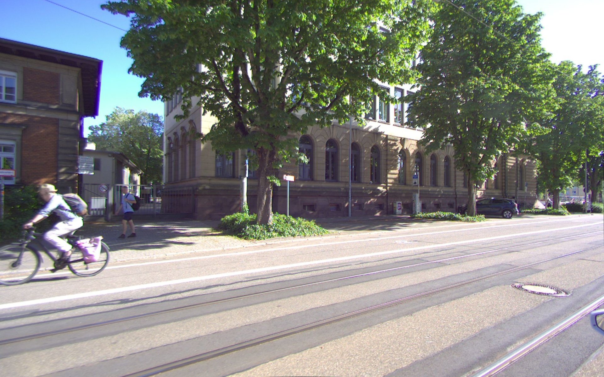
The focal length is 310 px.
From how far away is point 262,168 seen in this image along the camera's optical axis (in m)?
12.2

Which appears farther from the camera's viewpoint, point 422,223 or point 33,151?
point 422,223

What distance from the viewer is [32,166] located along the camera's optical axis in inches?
523

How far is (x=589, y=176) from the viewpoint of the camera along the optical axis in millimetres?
37722

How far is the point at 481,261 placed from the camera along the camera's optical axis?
23.7 feet

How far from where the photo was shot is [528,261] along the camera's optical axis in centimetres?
726

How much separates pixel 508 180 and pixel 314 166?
2865 cm

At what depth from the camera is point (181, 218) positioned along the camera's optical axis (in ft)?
59.4

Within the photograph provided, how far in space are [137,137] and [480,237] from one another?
60.7 meters

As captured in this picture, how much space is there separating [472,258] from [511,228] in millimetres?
9638

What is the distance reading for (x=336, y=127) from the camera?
22187mm

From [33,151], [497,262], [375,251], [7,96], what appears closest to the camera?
[497,262]

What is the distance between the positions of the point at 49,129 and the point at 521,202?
145 feet

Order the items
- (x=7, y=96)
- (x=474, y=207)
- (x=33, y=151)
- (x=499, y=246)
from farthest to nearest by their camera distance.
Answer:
(x=474, y=207) > (x=7, y=96) > (x=33, y=151) > (x=499, y=246)

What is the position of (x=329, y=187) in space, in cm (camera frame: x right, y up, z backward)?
(174, 25, -2162)

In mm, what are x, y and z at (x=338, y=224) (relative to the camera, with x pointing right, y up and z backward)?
(1819, -1750, -16692)

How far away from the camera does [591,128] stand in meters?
26.9

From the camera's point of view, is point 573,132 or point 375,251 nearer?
point 375,251

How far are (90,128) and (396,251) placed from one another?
227 feet

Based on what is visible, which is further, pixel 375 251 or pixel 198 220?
pixel 198 220

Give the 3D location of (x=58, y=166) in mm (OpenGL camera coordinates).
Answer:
(-10954, 1051, -13797)

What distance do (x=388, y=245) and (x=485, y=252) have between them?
8.88 ft

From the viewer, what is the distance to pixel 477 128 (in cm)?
1958
